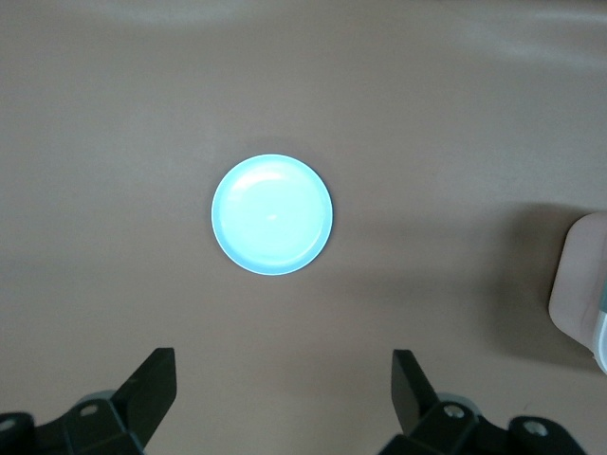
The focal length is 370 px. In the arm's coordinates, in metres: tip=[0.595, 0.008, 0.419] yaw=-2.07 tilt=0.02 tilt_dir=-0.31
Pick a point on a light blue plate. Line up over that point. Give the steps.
Light blue plate: at (272, 209)
Spot straight below the gripper: (301, 253)
Gap right in the picture ~ -0.044 m
Gap up in the picture ~ 0.070 m
Picture right, in the arm's axes = (cos(yaw), sin(yaw)) = (cos(-2.07), sin(-2.07)) = (-0.479, -0.878)
Picture up, in the arm's axes = (-sin(yaw), cos(yaw)) = (0.878, -0.479)
Move = gap right * picture right + gap up * picture up = -0.044 * (-0.479, -0.878) + 0.070 * (0.878, -0.479) = (0.083, 0.005) m
Target = tip + move = (0.595, 0.008) + (0.083, 0.005) = (0.678, 0.013) m
Length of the move = sqrt(0.083**2 + 0.005**2) = 0.083 m
Lined up before moving (within 0.02 m)? 0.083 >= 0.02, so no
